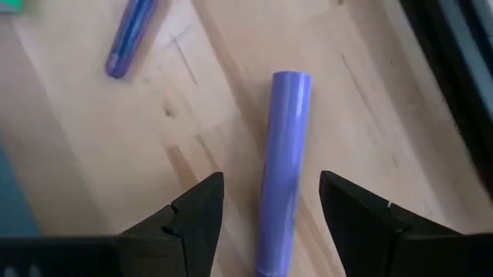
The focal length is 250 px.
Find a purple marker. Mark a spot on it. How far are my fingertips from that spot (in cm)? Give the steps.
Where the fingertips would meet: pixel (275, 181), depth ≈ 10.9 cm
Purple marker: pixel (291, 83), depth ≈ 10.6 cm
Ahead = object depth − fingertip depth = 10.6 − 10.9 = -0.3 cm
Right of the fingertips ≈ 0.6 cm
Down from the fingertips ≈ -4.2 cm
Distance = √(ahead² + right² + down²) = √((-0.3)² + 0.6² + (-4.2)²) = 4.3 cm
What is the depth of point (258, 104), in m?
0.124
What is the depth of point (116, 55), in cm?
11.7
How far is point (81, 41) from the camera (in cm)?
12.4
